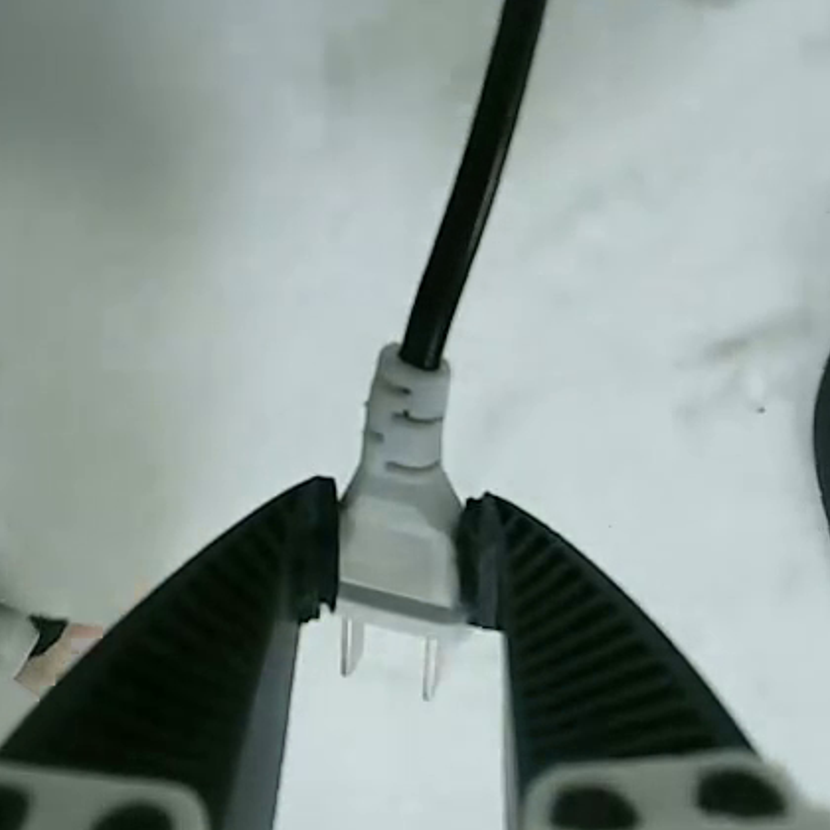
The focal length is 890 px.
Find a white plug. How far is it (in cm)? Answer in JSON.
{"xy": [400, 510], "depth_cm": 12.4}
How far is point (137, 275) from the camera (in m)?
0.181
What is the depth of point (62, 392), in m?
0.193
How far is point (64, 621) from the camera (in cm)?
22.0
